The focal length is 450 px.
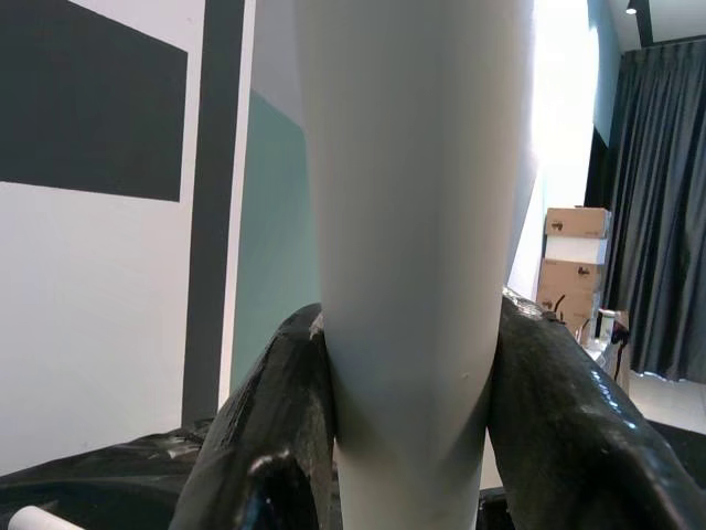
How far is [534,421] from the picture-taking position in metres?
0.061

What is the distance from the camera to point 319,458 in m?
0.066

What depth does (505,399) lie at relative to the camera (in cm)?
6.8

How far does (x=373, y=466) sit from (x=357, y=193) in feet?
0.159

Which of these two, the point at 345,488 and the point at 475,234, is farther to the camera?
the point at 345,488

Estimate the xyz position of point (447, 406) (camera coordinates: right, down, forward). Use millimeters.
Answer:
(13, 22, 68)

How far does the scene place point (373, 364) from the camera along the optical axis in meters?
0.068

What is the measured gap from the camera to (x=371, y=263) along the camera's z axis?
0.062m

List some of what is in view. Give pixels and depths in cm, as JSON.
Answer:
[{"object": "leg", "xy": [415, 222], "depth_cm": 6.0}]

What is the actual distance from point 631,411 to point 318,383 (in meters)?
0.042

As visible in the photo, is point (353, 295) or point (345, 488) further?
point (345, 488)

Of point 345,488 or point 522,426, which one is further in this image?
point 345,488

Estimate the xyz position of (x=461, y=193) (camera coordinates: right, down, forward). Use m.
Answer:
(0.014, -0.009, 0.059)

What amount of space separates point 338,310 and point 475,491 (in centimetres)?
5.1

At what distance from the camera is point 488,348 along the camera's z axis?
70 mm

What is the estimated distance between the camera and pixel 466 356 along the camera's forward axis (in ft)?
0.220

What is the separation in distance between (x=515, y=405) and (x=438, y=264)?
0.079 ft

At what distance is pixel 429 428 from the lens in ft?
0.230
